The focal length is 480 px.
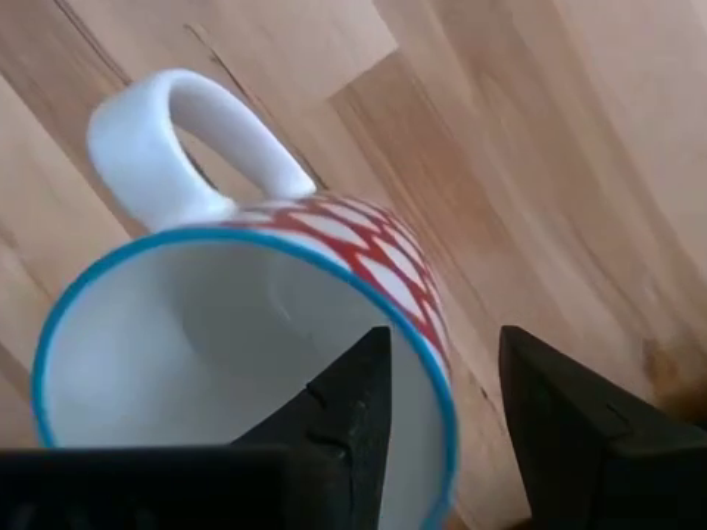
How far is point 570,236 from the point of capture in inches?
6.78

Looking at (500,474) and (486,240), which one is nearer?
(486,240)

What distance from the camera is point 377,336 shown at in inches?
3.87

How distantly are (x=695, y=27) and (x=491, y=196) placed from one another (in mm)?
86

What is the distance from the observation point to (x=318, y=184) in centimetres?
18.5

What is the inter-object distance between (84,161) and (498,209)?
6.46 inches

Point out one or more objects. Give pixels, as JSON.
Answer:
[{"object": "white mug", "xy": [240, 331]}]

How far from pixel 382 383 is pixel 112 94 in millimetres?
168

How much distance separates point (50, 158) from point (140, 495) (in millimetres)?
205

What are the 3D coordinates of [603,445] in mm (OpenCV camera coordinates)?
(32, 23, 58)

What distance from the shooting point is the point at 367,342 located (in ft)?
0.310

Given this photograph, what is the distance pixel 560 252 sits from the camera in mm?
175

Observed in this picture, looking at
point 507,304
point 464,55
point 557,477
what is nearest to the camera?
point 557,477

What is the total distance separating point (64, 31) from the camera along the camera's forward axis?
0.187 m

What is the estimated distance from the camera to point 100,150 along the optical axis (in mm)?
101

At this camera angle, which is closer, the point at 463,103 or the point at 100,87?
the point at 463,103

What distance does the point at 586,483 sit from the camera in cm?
6.3

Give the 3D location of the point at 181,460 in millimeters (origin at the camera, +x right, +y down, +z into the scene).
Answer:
(-12, 14, 36)
